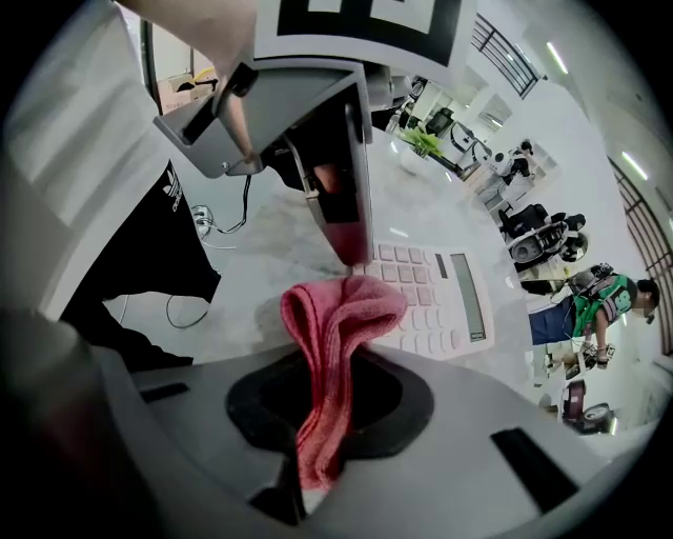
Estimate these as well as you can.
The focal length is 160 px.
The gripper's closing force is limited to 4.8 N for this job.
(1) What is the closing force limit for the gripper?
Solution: The closing force limit is 4.8 N.
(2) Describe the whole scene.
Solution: A folded pink cloth is at the gripper in the foreground, with a pale calculator lying on a white surface behind it. Someone in a white top and black bottoms is close by on the left. The background is a bright room with equipment, a plant and a person in green and blue.
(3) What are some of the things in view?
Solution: Pink cloth, calculator, gripper, green plant, people, cables
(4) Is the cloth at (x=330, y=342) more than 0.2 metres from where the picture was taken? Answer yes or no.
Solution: no
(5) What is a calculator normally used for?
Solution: It is used for doing arithmetic with numbers.
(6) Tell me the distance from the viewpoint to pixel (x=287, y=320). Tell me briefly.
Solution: 0.085 metres, roughly.
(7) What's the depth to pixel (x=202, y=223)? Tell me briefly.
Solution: It's about 0.840 metres away.
